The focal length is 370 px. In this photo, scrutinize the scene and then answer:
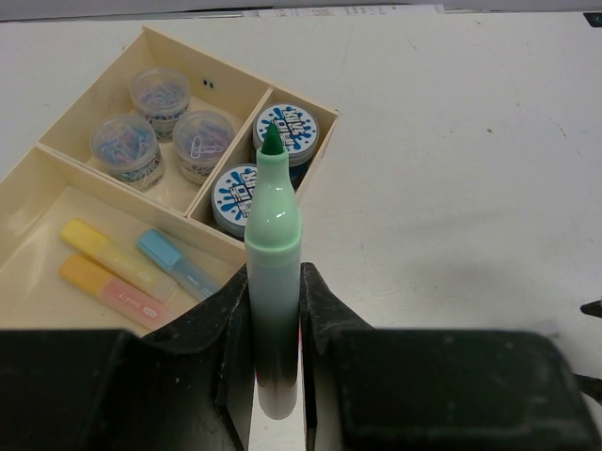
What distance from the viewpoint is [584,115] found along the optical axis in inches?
20.46

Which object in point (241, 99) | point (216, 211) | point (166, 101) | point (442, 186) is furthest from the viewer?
point (442, 186)

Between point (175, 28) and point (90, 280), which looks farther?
point (175, 28)

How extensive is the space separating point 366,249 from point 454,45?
36.1 centimetres

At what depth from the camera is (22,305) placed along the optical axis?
32.6 cm

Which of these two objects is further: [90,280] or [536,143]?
[536,143]

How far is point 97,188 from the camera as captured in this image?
1.112 ft

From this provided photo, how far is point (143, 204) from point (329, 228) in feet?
0.620

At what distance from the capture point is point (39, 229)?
1.156 feet

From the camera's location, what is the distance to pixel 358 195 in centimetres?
42.0

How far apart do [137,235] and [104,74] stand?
158 millimetres

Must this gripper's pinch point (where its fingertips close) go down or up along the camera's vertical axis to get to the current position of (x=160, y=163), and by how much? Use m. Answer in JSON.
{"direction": "up", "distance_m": 0.082}

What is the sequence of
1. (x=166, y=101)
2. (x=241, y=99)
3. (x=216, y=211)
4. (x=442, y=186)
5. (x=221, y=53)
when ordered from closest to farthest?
1. (x=216, y=211)
2. (x=166, y=101)
3. (x=241, y=99)
4. (x=442, y=186)
5. (x=221, y=53)

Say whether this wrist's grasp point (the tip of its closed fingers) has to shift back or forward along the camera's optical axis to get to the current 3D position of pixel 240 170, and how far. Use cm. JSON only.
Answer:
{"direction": "forward", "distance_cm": 17.8}

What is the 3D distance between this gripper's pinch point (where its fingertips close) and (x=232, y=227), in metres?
0.169

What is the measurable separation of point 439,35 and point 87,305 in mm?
579

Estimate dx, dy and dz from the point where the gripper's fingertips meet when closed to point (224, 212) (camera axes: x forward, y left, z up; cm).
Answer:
(16.0, 5.3, 3.0)

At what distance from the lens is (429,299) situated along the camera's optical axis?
38.5cm

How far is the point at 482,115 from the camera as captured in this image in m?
0.493

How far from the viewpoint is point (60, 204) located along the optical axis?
363 millimetres

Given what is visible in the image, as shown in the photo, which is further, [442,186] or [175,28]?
[175,28]

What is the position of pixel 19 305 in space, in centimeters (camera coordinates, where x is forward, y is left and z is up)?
(32.6, 24.5, -6.9)

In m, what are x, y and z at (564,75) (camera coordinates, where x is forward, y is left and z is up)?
(0.546, -0.405, 0.229)

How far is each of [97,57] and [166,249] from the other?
27.5 centimetres

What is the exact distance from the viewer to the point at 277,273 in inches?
3.69

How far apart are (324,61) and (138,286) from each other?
0.365m

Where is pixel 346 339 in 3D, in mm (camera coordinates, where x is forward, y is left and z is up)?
(35, -5, -10)
